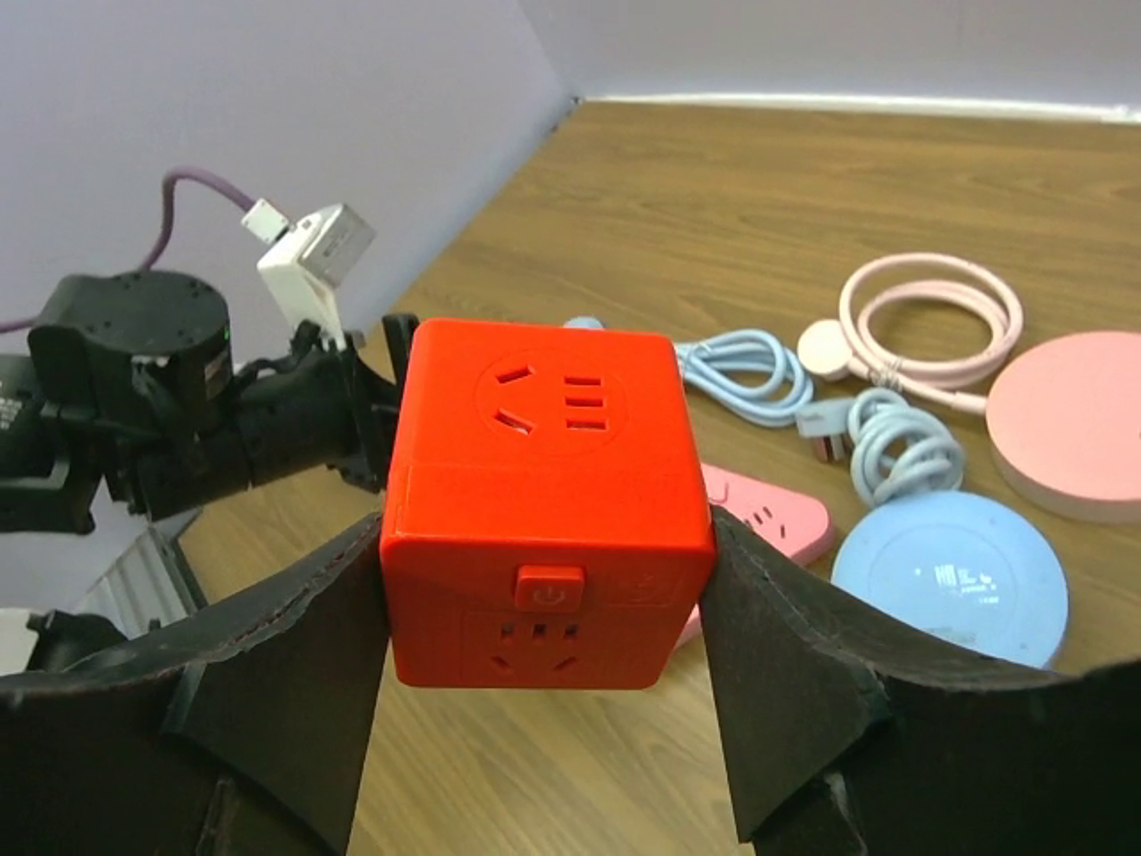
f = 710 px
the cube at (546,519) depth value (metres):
0.120
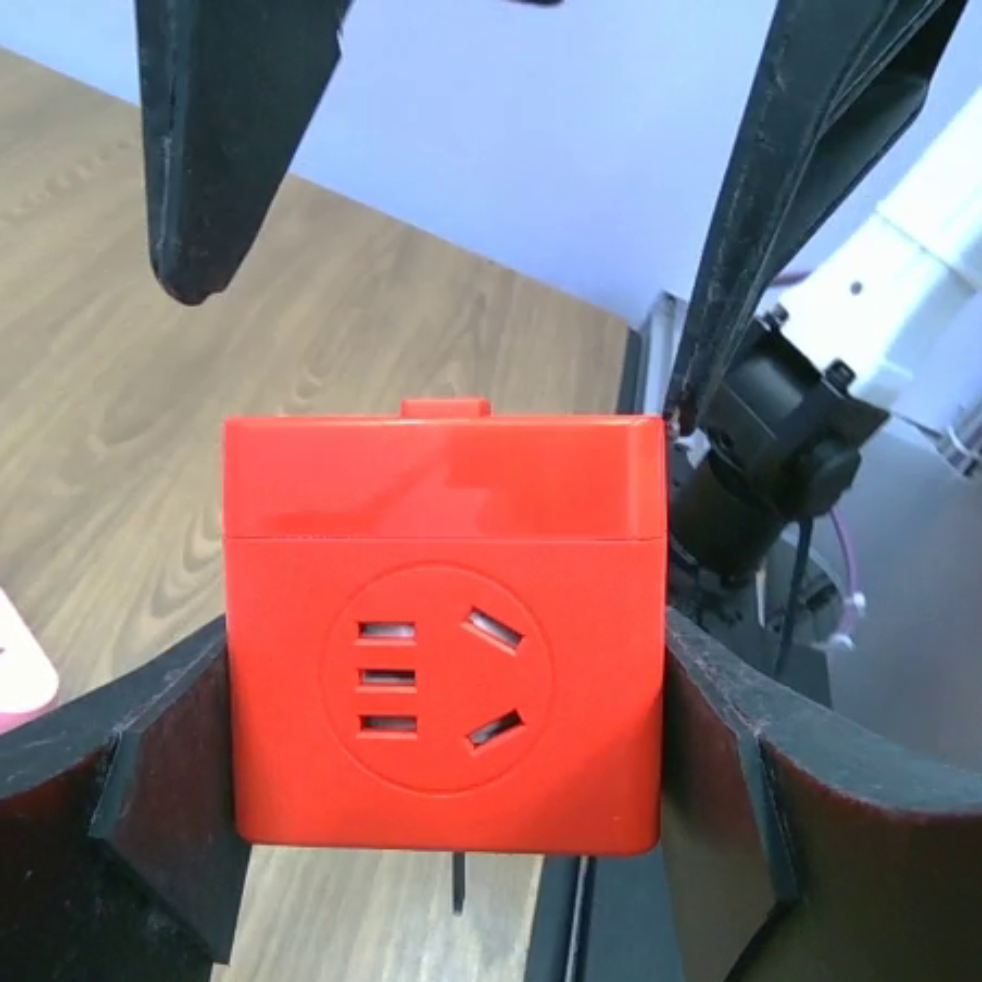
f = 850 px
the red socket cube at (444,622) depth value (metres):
0.112
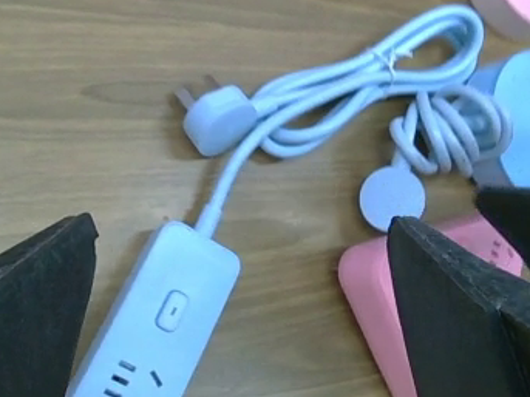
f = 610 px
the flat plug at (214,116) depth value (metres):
0.296
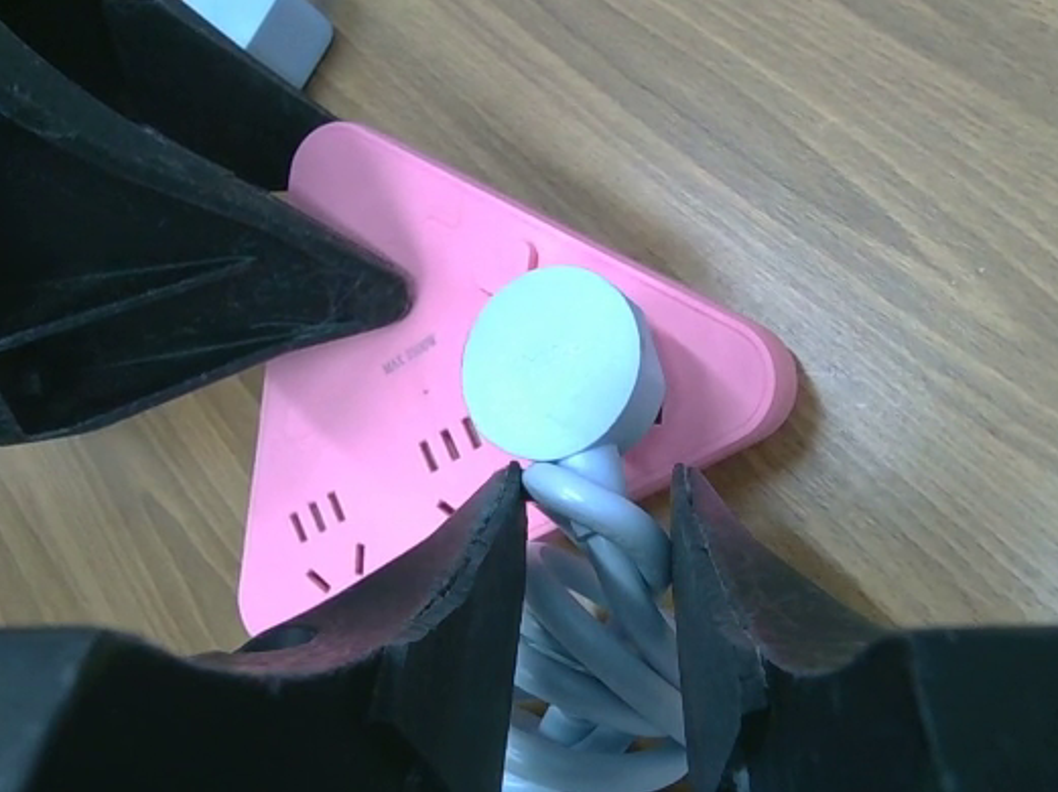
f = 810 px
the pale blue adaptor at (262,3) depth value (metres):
0.253
